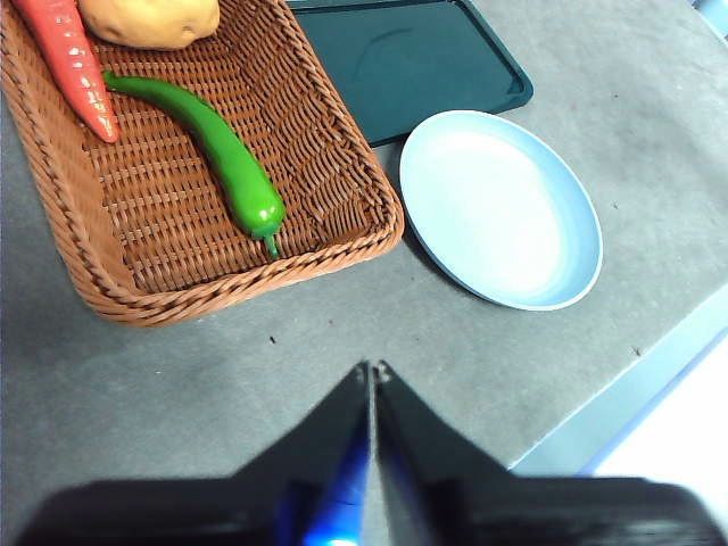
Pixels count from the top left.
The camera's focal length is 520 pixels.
1. The spot at pixel 646,337 vs the tray @ 499,85: is the first one farther from the camera? Write 1 for yes and 0 for no.
0
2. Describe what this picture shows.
A gripper is over a gray surface with a wicker basket holding a green pepper, a red vegetable and a tan one, beside a light blue plate and a dark tray.
3. Tell me the distance from the viewpoint to the tan potato @ 154,17. [centimeters] Roughly is fine.
35 cm
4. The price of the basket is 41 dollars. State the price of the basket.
41 dollars
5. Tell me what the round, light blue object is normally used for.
Serving or holding food
6. Give the range difference of the plate @ 569,286 relative to the orange-red carrot @ 72,58. [centimeters] Roughly is fine.
12 cm
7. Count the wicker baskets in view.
One
